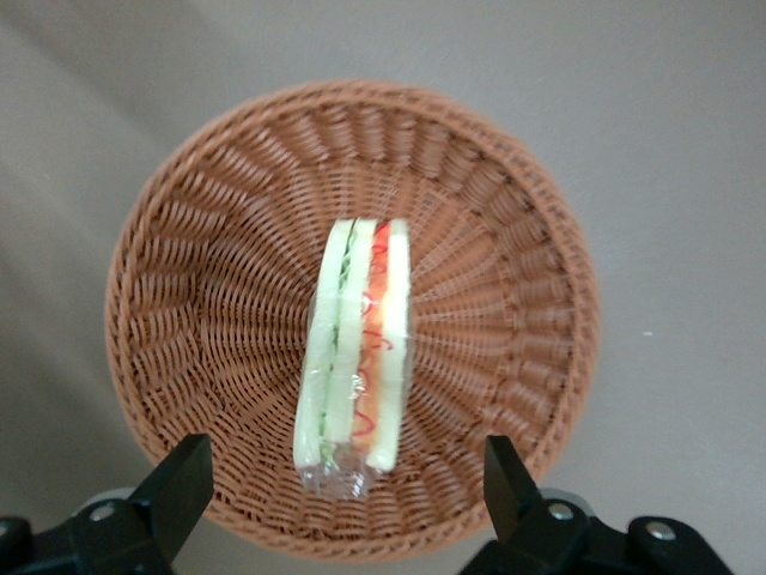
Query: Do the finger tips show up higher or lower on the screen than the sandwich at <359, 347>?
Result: Lower.
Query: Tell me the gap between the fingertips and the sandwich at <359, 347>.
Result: 3.0 inches.
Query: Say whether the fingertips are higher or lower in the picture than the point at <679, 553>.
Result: Higher.
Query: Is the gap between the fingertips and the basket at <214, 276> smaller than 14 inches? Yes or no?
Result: Yes.
